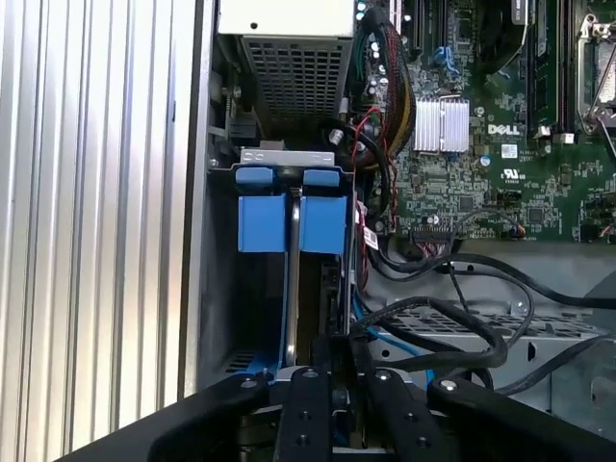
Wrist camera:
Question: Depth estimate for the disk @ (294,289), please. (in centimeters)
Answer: Its depth is about 18.0 cm.

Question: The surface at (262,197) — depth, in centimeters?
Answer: Somewhere near 17.7 cm.

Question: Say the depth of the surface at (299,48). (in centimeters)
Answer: That's 18.0 cm.

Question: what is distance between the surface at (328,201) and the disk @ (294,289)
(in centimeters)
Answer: ~4.4 cm

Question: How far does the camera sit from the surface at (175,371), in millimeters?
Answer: Close to 323 mm.

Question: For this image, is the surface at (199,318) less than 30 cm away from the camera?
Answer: yes

